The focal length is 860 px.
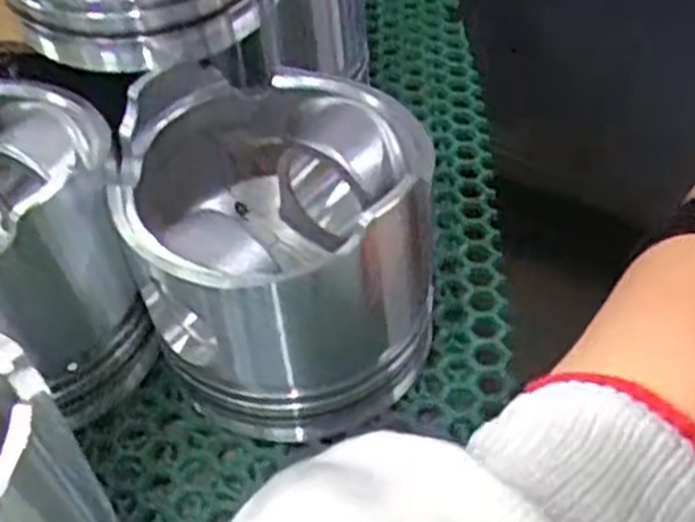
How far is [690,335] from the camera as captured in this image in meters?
0.226

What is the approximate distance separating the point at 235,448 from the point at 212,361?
0.038 metres

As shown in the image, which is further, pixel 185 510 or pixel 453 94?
pixel 453 94

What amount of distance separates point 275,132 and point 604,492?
0.167 meters

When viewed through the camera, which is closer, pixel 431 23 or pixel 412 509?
pixel 412 509

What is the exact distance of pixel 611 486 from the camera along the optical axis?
0.550ft

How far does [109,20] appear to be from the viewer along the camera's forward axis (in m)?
0.260

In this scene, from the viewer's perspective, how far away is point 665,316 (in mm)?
229

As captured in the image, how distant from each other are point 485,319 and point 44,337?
0.477ft

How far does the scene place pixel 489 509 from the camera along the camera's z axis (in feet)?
0.484

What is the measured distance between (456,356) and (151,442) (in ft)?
0.342

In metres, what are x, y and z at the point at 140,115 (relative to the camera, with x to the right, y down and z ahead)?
(-0.060, -0.042, 0.254)

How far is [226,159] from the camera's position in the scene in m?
0.295

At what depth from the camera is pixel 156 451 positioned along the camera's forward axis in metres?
0.273

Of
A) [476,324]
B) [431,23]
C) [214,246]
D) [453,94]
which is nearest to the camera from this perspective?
[214,246]

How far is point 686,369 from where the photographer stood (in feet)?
0.741

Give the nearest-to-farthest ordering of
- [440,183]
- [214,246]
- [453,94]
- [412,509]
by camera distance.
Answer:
[412,509] → [214,246] → [440,183] → [453,94]

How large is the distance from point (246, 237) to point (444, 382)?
0.089 meters

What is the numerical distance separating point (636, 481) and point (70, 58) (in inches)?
8.16

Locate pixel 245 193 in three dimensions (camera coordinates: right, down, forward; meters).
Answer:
(-0.036, -0.023, 0.302)

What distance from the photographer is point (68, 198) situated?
0.844ft

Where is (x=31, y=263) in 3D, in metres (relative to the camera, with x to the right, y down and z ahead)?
(-0.095, 0.001, 0.263)

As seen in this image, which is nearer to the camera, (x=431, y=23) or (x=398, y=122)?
(x=398, y=122)
